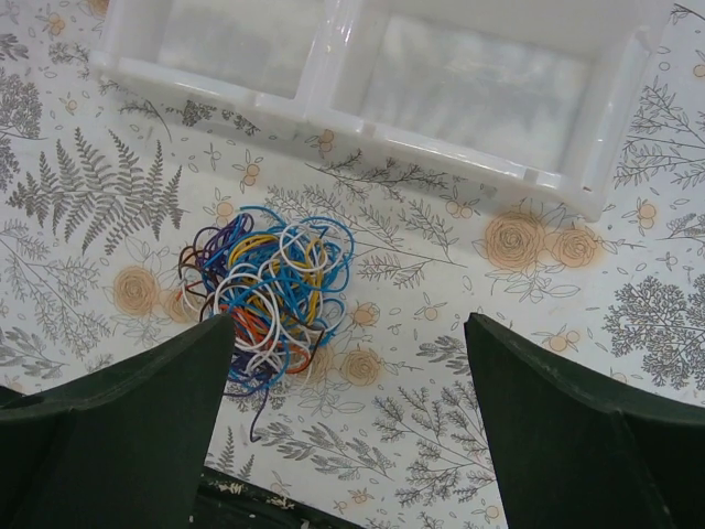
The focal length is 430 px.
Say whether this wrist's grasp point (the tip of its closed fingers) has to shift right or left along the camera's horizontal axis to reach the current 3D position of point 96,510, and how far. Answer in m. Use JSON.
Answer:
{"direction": "left", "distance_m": 0.043}

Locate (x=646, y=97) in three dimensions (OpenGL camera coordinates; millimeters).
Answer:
(197, 115, -287)

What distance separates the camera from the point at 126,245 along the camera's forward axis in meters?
0.342

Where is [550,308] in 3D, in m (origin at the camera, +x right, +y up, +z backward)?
(0.137, -0.027, -0.299)

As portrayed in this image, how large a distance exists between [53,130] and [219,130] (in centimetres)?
14.4

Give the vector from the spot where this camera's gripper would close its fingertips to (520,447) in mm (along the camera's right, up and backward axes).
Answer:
(42, -24, 46)

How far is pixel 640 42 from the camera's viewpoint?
24.8 centimetres

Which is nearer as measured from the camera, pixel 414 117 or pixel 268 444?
pixel 414 117

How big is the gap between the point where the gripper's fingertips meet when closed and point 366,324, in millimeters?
169

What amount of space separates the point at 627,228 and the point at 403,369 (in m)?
0.181

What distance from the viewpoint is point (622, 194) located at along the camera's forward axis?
0.291m

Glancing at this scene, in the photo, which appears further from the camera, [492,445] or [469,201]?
[469,201]

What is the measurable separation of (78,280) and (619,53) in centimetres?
41.7

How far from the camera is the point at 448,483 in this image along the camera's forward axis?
31.1cm

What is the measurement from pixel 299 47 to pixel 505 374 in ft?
0.948

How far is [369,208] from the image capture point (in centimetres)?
31.4

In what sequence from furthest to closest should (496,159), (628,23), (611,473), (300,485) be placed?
1. (300,485)
2. (628,23)
3. (496,159)
4. (611,473)

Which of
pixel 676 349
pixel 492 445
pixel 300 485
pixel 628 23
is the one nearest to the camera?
pixel 492 445

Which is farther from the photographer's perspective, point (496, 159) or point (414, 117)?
point (414, 117)

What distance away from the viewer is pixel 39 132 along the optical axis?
351mm

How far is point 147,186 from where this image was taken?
0.338 m

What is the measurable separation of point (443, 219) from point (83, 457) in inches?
10.63

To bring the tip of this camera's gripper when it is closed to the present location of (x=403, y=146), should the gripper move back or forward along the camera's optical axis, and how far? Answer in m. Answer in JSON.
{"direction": "forward", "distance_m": 0.085}

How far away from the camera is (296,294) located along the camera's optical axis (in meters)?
0.291

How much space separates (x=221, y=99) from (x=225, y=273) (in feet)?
0.368

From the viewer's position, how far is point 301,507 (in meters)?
0.332

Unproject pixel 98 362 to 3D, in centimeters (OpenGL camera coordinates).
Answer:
(-20.6, -7.5, -34.8)
